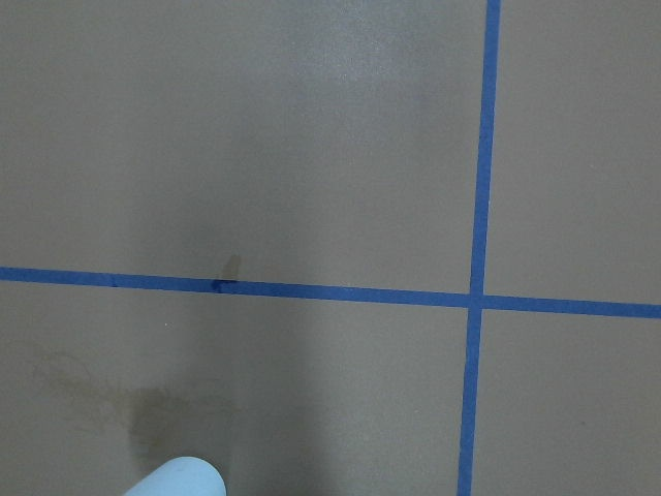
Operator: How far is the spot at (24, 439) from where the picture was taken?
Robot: 0.356 metres, roughly.
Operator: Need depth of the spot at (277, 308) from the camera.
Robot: 0.352 metres, roughly.
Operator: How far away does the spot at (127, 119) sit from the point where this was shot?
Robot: Looks like 0.353 metres.
